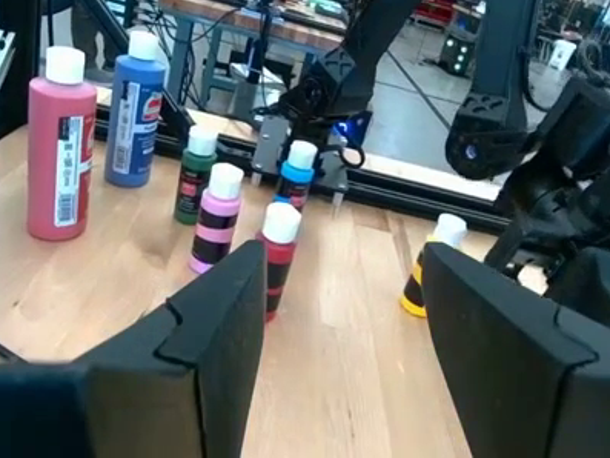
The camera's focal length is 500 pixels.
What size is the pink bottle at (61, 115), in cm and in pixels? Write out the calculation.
True span: about 16.3 cm
Opposite edges: (57, 240), (64, 48)
Apparent span = sqrt((64 - 57)^2 + (240 - 48)^2) = 192 px
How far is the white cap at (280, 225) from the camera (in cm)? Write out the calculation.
True span: about 3.2 cm
Opposite edges: (277, 243), (286, 203)
Apparent span = sqrt((286 - 277)^2 + (243 - 203)^2) = 41 px
Distance from the camera = focal length * true span / apparent span = 500 * 3.2 / 41 = 39.0 cm
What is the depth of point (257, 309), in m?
0.090
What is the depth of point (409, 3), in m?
0.532
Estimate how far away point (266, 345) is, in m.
0.389
